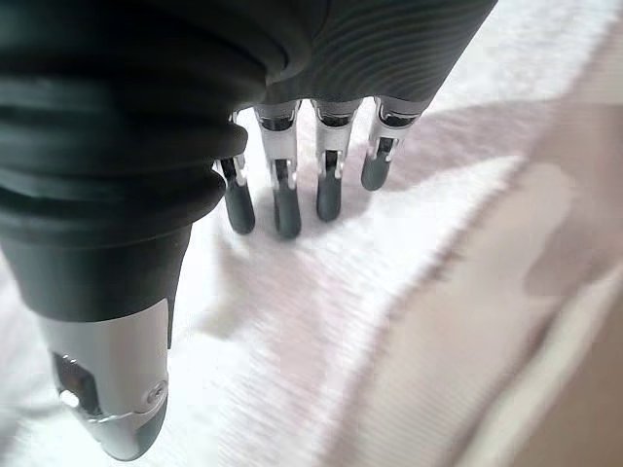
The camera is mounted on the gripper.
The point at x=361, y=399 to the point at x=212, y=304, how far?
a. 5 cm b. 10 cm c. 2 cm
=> b
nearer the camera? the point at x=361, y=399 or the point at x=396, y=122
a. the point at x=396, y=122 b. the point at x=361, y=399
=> a
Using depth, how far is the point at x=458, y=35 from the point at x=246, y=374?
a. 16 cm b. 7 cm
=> a
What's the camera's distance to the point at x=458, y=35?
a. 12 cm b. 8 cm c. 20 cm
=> b
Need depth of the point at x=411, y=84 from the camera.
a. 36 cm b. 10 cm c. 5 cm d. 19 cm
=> b
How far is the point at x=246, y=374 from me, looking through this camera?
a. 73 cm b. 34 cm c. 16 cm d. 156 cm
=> c
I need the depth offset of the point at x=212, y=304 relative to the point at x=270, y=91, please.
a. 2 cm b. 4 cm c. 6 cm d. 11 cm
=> c
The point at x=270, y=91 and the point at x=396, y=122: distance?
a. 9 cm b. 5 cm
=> b
